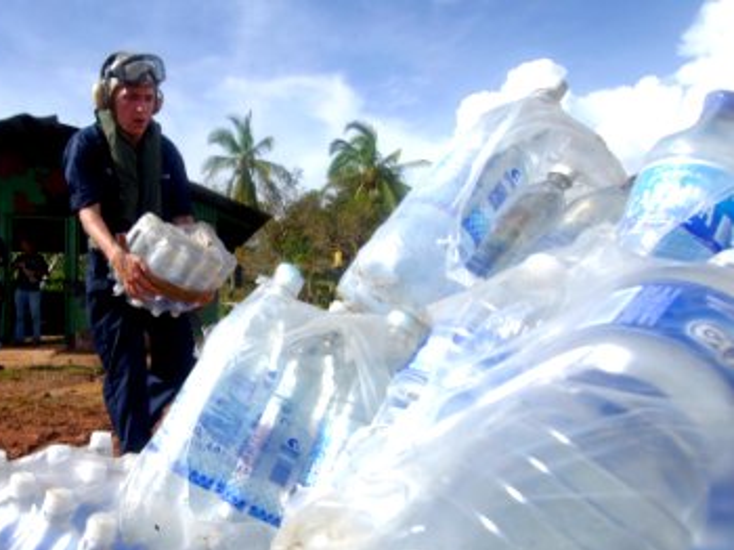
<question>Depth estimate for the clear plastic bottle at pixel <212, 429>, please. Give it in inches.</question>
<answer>44.4 in</answer>
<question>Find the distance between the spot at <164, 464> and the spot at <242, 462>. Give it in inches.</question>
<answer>3.1 in</answer>
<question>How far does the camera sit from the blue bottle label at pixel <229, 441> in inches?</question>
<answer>44.2 in</answer>
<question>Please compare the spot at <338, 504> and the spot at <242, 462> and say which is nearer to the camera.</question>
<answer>the spot at <338, 504></answer>
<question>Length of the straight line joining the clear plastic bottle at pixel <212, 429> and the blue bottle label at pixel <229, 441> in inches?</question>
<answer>0.8 in</answer>
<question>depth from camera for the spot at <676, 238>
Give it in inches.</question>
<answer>41.4 in</answer>
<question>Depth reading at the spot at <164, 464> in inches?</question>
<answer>44.7 in</answer>
